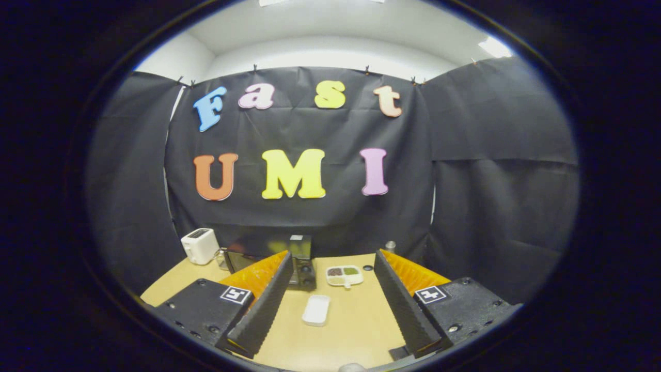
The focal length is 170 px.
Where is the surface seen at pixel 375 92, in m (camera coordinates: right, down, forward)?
(0.266, -0.727, 0.893)

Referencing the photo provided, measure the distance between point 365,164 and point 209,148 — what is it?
3.203 feet

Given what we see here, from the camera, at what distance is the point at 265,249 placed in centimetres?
54.9

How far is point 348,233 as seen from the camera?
0.935 metres

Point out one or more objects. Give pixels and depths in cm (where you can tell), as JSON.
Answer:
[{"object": "small metal cylinder", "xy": [389, 246], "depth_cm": 62.8}, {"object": "wooden table", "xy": [357, 321]}, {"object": "white pop-up toaster", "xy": [200, 246], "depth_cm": 55.3}, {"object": "toaster oven", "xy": [301, 249], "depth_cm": 57.6}, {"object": "small white rectangular dish", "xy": [316, 310], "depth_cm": 39.9}, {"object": "white divided plate", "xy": [344, 275], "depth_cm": 62.6}]

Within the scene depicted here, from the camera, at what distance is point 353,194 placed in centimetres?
92.9

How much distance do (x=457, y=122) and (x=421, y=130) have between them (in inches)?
11.26

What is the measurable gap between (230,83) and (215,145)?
55.5 cm

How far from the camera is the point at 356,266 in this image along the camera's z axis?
701 millimetres

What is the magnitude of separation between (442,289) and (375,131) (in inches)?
39.74

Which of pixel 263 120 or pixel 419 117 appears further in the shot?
pixel 419 117

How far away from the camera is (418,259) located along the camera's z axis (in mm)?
994

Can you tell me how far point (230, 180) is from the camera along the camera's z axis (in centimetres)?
81.6

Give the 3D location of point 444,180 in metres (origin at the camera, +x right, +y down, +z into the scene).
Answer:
(0.680, -0.061, 0.873)

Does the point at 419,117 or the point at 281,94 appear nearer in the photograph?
the point at 281,94

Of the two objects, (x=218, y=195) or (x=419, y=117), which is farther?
(x=419, y=117)

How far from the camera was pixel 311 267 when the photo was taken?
0.497 m

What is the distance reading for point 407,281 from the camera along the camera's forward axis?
0.086 m
